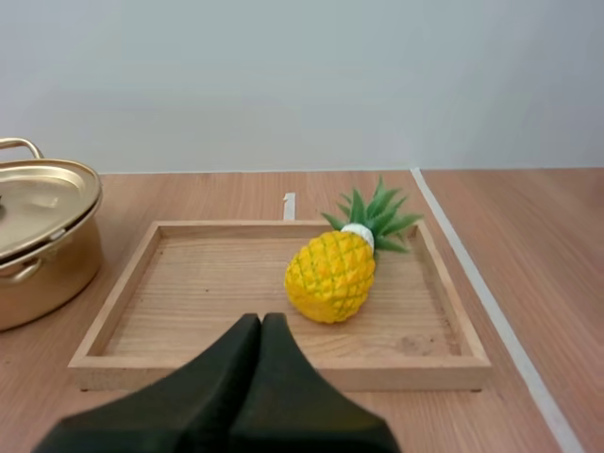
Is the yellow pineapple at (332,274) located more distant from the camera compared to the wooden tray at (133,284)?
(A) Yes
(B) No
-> (B)
